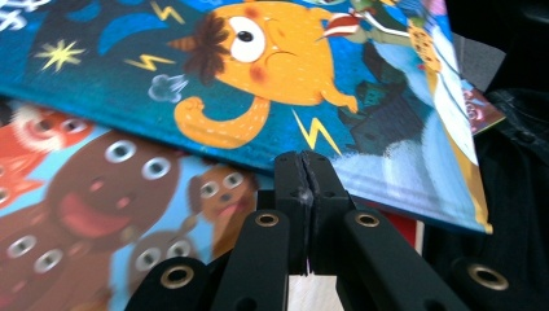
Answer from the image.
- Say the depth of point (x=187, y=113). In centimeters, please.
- Somewhere near 10.4 cm.
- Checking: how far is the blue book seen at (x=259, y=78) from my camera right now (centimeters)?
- It's roughly 12.7 cm from the lens.
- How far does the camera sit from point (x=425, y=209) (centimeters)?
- The camera is 10.5 cm from point (x=425, y=209).
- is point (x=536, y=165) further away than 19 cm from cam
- yes
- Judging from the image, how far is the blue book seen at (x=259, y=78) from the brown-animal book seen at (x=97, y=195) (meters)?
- ~0.080 m
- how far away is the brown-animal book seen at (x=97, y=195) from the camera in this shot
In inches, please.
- Around 4.0 in.
